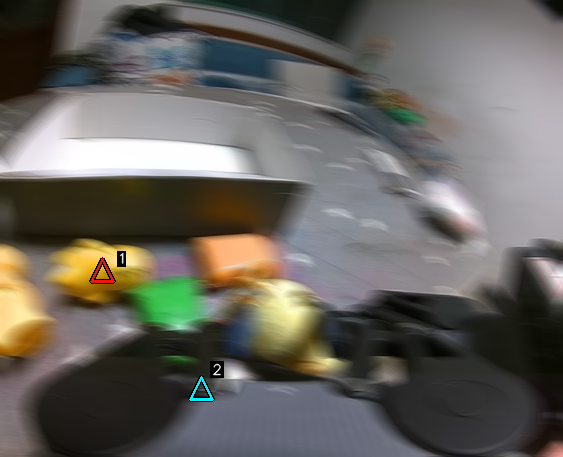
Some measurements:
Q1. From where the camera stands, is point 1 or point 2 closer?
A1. I'd say point 2.

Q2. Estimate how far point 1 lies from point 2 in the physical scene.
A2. 13.1 centimeters or so.

